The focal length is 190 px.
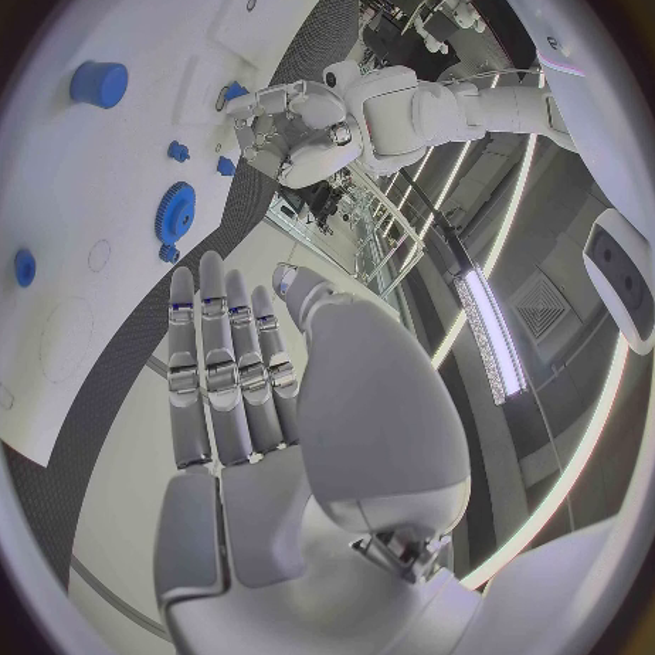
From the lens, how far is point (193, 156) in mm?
153

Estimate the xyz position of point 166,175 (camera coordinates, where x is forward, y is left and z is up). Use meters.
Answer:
(0.128, 0.160, 0.125)

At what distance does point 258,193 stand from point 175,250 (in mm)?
394

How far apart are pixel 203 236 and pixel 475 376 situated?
2.848 meters

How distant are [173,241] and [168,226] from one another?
2.2cm

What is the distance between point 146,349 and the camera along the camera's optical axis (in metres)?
0.242

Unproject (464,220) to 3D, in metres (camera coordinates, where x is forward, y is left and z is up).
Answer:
(3.054, -2.729, 1.703)

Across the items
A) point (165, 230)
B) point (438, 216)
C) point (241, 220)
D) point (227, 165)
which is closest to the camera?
point (165, 230)

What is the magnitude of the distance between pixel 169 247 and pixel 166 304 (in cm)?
11.8

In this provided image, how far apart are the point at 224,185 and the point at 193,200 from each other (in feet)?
0.375

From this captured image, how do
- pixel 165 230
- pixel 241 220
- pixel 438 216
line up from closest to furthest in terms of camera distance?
1. pixel 165 230
2. pixel 241 220
3. pixel 438 216

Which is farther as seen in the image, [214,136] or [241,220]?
[241,220]

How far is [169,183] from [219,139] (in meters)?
0.087

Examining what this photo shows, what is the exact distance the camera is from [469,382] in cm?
212.9

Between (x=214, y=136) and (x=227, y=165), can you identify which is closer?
(x=214, y=136)

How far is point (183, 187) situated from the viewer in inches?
6.09

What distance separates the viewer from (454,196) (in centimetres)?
327.1

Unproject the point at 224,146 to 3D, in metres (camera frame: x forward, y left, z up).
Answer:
(0.202, 0.143, 0.206)

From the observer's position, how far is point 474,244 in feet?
7.950

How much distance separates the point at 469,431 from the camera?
1.923m

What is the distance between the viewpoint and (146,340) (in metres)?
0.232

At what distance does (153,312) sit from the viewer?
0.740ft

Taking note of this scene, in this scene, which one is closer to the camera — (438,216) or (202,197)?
(202,197)
